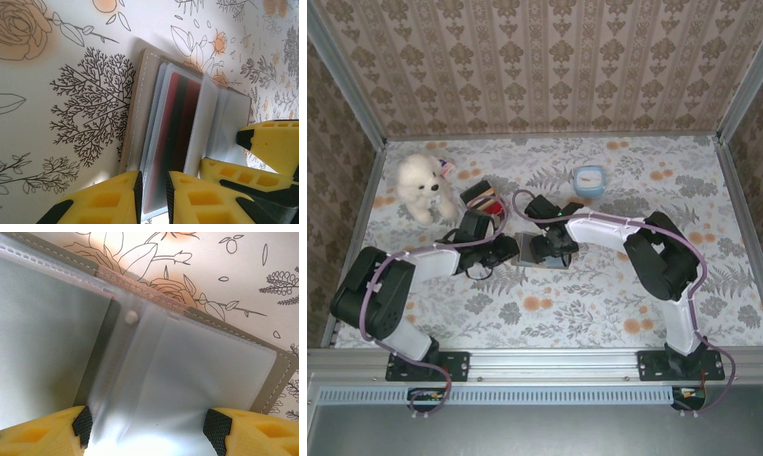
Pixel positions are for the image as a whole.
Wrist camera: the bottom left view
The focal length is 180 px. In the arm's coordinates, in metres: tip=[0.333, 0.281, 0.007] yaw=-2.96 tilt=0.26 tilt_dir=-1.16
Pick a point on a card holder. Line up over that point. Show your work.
Card holder: pixel (279, 367)
Going straight down, the gripper lands at: (153, 413)
Error right in the image: about 0.062 m
Error up in the image: about 0.024 m
Image right, in the arm's axes = (cos(yaw), sin(yaw)) = (cos(-2.96), sin(-2.96)) = (-0.984, -0.181)
Image up, in the arm's axes = (-sin(yaw), cos(yaw)) = (0.181, -0.984)
Move = error right * image right + error up * image up = 0.062 * (-0.984, -0.181) + 0.024 * (0.181, -0.984) = (-0.057, -0.035) m
Target = tip + move = (0.333, 0.281) + (-0.057, -0.035) = (0.276, 0.246) m
Distance to move = sqrt((-0.057)^2 + (-0.035)^2) = 0.067 m
Lined up before moving (within 0.02 m)? 0.067 >= 0.02, so no
